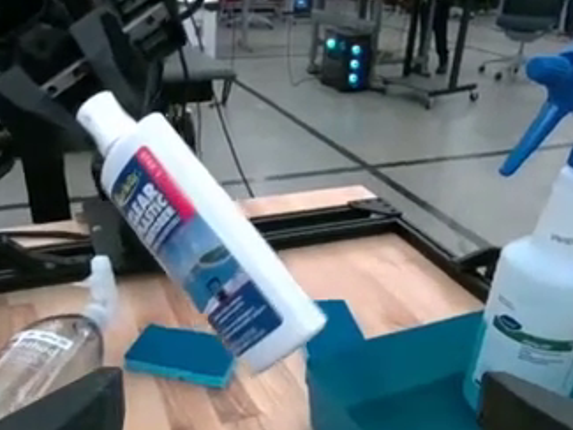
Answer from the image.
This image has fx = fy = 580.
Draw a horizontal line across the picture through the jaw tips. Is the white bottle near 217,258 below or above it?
above

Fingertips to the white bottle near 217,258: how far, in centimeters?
about 20 cm

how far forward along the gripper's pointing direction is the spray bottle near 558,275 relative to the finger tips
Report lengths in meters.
about 0.31 m

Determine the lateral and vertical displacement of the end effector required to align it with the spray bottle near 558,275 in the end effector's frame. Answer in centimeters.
right 22 cm; down 8 cm

